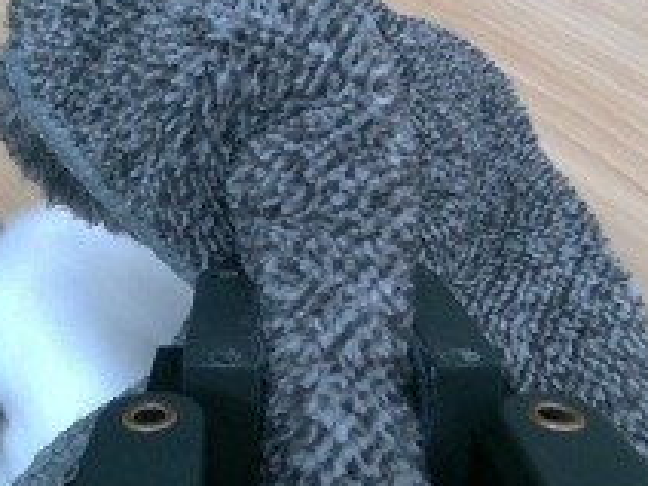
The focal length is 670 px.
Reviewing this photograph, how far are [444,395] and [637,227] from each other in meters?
0.241

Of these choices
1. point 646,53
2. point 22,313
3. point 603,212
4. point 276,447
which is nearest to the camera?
point 276,447

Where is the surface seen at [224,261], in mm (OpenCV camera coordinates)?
(-14, 3, 95)

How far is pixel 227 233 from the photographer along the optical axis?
0.309 feet

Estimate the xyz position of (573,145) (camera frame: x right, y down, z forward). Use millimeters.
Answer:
(110, -43, 310)

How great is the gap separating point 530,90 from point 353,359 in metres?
0.280

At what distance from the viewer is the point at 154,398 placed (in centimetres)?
7.1

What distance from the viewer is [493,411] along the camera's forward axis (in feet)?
0.246

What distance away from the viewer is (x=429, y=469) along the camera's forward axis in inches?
3.04

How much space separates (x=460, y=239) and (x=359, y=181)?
51 millimetres

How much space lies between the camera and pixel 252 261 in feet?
0.285

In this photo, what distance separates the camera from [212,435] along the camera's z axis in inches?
2.87

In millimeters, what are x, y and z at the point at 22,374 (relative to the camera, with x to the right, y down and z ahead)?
(-81, 35, 170)

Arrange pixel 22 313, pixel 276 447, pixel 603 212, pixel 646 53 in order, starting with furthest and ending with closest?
pixel 646 53, pixel 603 212, pixel 22 313, pixel 276 447

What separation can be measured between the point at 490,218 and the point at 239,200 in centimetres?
6.9

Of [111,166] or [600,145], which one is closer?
[111,166]

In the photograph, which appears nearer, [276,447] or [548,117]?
[276,447]

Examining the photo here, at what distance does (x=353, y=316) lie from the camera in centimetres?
8.1

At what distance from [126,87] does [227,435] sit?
51 millimetres

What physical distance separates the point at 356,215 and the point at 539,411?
0.032 m

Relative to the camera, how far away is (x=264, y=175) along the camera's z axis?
0.293ft

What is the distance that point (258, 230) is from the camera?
87 mm

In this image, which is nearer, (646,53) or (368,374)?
(368,374)
